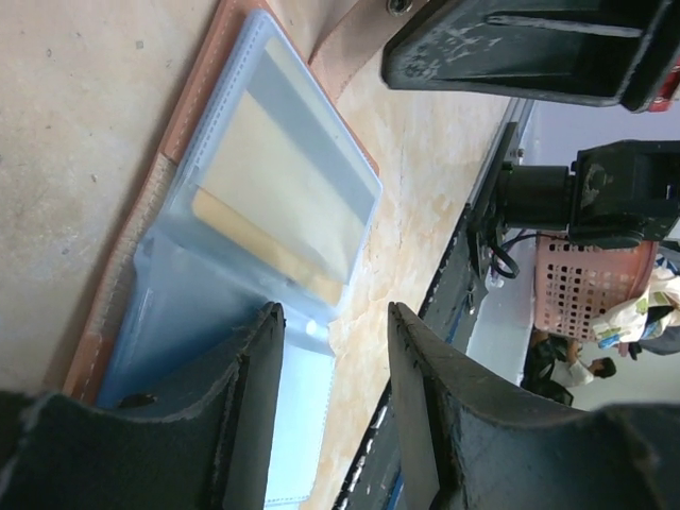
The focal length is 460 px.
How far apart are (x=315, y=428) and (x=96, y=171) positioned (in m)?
0.12

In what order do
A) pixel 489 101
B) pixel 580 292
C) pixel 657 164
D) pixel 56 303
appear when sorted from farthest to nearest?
pixel 580 292 > pixel 489 101 > pixel 657 164 > pixel 56 303

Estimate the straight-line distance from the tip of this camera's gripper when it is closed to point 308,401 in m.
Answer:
0.04

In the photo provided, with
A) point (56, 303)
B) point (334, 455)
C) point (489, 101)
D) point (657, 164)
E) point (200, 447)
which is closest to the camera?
point (200, 447)

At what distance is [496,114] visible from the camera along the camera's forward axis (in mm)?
453

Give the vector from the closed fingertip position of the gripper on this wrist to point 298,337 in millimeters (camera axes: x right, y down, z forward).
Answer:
(-13, 11, 19)

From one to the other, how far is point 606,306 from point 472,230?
586 mm

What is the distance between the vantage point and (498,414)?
6.4 centimetres

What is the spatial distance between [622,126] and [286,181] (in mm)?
695

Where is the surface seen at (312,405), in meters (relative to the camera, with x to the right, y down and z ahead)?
(-0.010, 0.058, 0.175)

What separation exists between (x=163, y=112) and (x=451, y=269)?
0.28 metres

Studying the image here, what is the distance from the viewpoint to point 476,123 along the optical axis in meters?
0.38

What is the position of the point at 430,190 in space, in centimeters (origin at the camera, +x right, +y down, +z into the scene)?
(5.8, -4.1, 29.6)

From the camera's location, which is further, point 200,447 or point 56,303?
point 56,303

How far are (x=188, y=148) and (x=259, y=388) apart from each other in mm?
61

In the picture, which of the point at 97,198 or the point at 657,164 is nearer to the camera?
the point at 97,198

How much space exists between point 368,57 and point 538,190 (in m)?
0.30

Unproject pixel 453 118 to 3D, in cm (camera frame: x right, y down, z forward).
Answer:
(7.9, -9.6, 32.3)

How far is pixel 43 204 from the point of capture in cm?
8.7

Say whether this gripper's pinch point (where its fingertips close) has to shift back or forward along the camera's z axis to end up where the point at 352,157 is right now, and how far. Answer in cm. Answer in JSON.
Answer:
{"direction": "forward", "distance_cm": 3.1}

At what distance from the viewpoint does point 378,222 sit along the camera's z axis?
0.756 feet

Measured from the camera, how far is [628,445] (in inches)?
1.32

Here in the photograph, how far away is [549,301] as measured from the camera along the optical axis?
2.934 ft

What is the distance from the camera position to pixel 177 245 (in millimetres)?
112

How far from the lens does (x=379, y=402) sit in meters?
0.26

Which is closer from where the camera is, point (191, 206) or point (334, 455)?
point (191, 206)

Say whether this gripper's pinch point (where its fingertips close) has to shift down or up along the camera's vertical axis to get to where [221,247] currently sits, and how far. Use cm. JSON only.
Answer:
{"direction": "up", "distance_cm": 2.1}
